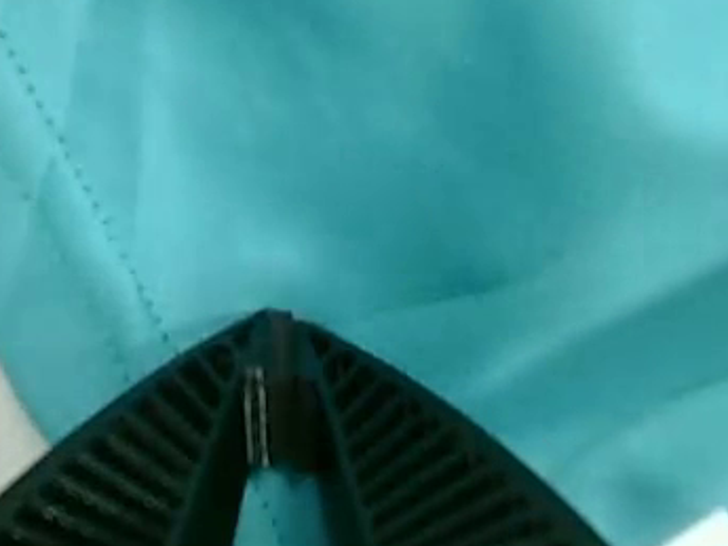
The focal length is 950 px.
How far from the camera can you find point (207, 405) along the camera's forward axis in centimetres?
10.9

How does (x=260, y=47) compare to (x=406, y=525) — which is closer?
(x=406, y=525)

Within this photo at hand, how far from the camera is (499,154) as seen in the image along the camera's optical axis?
0.389ft

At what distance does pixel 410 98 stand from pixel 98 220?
0.043 m

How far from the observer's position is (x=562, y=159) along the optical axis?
0.385ft

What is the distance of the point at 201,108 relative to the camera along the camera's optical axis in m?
0.121

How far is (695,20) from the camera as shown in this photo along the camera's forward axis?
11.5 cm

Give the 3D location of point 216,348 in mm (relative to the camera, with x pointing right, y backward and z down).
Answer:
(-18, -115, 9)

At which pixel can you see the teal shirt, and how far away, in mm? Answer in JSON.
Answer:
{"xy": [509, 17], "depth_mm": 116}

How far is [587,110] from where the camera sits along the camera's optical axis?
0.116 metres

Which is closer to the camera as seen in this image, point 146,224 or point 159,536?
point 159,536

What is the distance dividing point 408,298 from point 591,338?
0.076 feet

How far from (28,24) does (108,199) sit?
0.025 m

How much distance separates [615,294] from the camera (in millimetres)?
119

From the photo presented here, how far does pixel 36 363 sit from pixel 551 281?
6.7 centimetres

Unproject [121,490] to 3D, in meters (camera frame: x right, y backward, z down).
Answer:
(-0.024, -0.095, 0.021)

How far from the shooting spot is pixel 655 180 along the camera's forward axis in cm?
11.6

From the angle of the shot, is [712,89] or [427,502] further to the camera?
[712,89]
